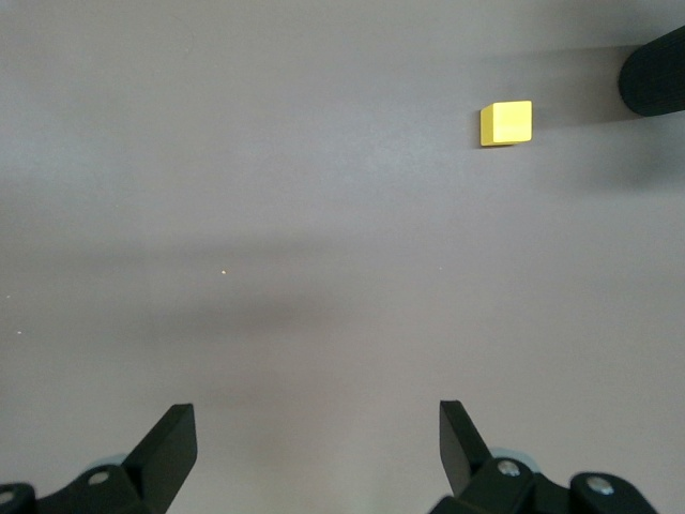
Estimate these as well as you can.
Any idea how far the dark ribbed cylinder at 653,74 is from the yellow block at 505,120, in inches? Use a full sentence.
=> The distance from the dark ribbed cylinder at 653,74 to the yellow block at 505,120 is 7.3 in.
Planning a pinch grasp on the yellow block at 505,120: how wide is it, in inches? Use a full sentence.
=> A grasp on the yellow block at 505,120 requires a jaw opening of about 2.5 in.
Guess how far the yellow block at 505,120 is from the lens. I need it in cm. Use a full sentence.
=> In this image, the depth of the yellow block at 505,120 is roughly 52.6 cm.
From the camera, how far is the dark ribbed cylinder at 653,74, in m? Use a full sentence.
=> The dark ribbed cylinder at 653,74 lies at roughly 0.508 m from the camera.
